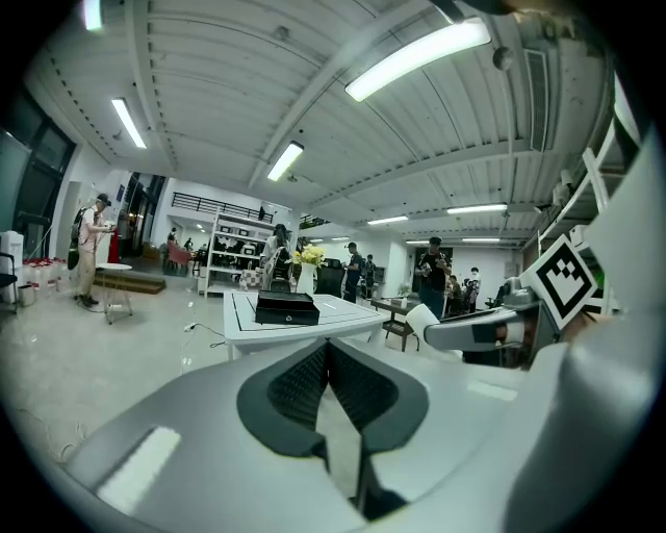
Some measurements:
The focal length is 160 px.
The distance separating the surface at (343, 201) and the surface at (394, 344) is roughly 3.63 m.
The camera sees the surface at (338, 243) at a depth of 5.51 m.
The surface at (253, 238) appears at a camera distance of 3.46 m.
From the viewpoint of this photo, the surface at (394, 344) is 2.17 m away.
